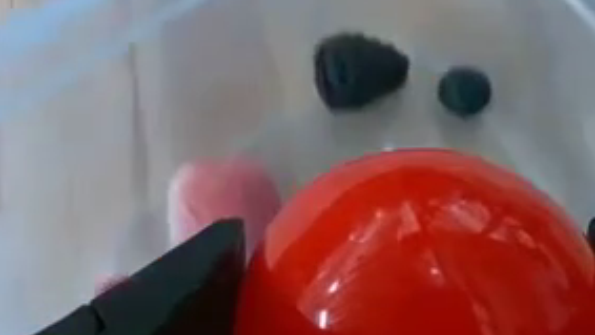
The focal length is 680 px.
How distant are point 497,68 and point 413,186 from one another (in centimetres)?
12.7

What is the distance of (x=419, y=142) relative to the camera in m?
0.202

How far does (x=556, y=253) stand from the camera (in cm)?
8.7

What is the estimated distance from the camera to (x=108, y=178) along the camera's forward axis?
8.48 inches

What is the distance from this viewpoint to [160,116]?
219 millimetres

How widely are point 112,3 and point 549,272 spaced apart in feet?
0.625

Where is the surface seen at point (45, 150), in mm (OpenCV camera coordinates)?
(-78, -6, 222)

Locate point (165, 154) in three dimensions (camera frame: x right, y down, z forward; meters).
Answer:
(-0.040, -0.004, 0.215)

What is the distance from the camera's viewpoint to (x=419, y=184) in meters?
0.093

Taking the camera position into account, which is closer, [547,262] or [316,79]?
[547,262]

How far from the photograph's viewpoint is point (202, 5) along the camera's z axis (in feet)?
0.754

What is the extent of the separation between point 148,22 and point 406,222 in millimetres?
166

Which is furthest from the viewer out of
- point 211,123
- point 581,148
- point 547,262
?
point 211,123

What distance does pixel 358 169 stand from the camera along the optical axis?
0.099m

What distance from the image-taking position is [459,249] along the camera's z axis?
0.085 m

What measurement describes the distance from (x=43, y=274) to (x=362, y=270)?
0.487 ft

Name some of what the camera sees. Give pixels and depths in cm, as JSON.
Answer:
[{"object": "round red fruit", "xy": [427, 331], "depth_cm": 8.3}]
